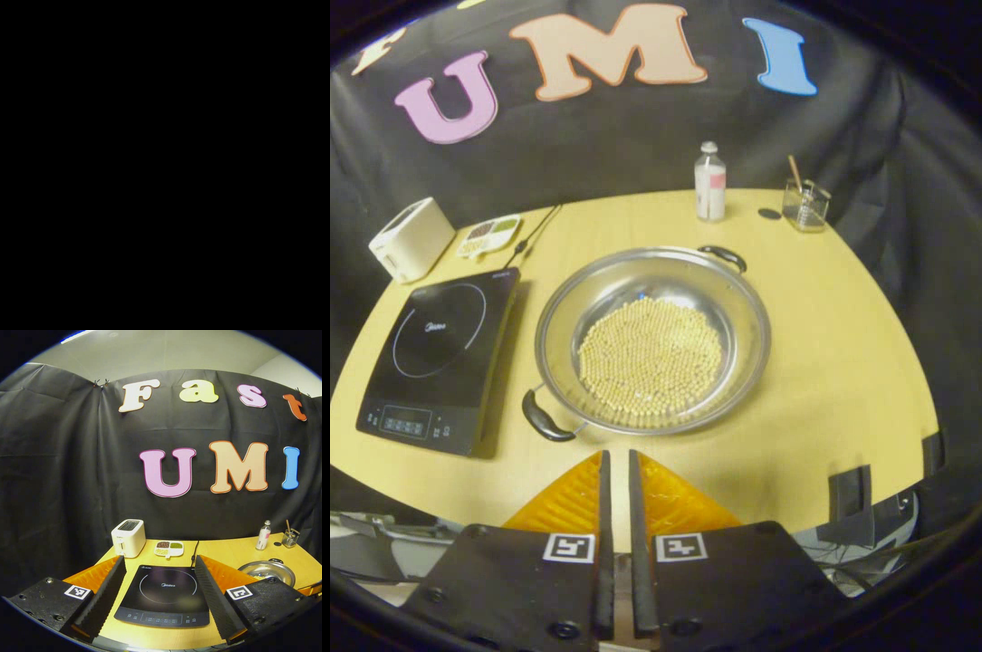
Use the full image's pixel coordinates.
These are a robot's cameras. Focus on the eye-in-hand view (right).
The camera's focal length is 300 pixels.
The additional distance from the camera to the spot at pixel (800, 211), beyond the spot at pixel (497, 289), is 90 millimetres.
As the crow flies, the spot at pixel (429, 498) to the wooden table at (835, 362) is 664 millimetres.
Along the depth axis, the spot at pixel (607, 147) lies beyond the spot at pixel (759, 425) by 246 millimetres.
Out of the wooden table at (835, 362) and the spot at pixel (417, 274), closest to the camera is the wooden table at (835, 362).
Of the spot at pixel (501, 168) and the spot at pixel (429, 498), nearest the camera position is the spot at pixel (429, 498).
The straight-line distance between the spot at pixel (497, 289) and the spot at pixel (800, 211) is 639 millimetres.
